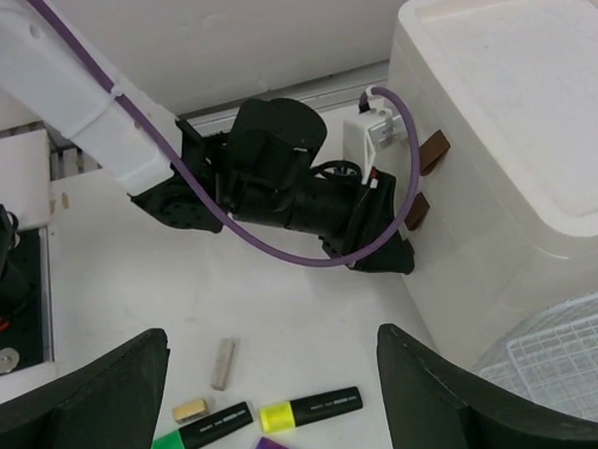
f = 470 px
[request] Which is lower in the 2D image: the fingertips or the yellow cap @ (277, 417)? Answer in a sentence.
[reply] The yellow cap @ (277, 417) is lower in the 2D image.
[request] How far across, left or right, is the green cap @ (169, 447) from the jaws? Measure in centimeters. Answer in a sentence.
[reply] The TCP must translate sideways to align with the green cap @ (169, 447), by 11.1 cm to the left.
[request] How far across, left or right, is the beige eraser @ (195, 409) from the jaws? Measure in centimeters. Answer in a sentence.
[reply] The TCP must translate sideways to align with the beige eraser @ (195, 409), by 8.8 cm to the left.
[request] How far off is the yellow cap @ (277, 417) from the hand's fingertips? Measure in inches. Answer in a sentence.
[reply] The distance separating the yellow cap @ (277, 417) from the fingertips is 13.4 in.
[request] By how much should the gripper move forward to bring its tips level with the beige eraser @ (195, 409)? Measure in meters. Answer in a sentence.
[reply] The beige eraser @ (195, 409) lies ahead of the gripper tips, along the gripper axis, by 0.119 m.
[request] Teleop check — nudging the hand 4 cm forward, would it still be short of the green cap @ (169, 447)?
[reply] yes
